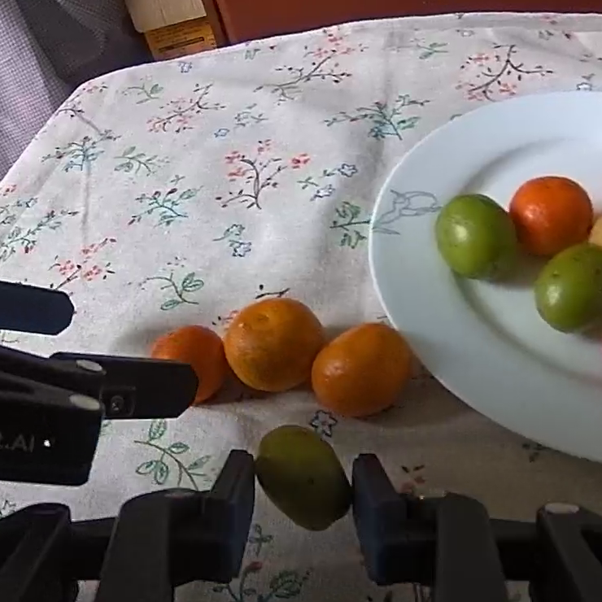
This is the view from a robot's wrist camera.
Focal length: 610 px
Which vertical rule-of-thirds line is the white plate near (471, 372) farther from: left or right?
Left
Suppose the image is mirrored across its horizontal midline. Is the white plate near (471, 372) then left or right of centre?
Right
